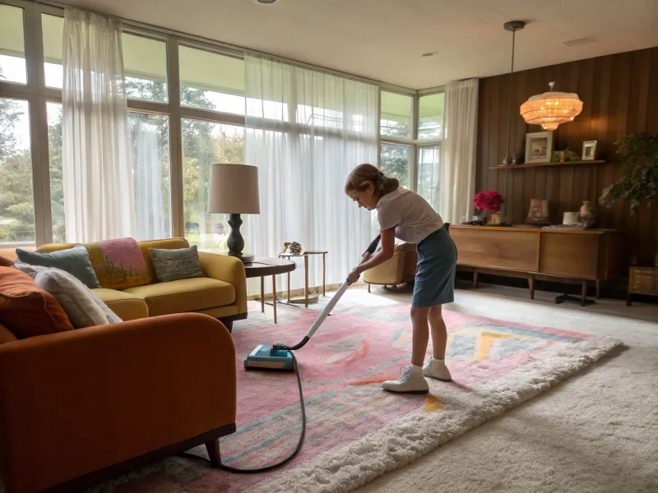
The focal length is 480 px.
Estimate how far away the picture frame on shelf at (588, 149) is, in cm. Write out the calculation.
Opposite edges: (589, 140), (589, 160)
Actual size ≈ 20.4 cm
Apparent size = 160 − 140 = 20 px
Depth = focal length × actual size ÷ apparent size = 480 × 20.4 ÷ 20 = 489.6 cm
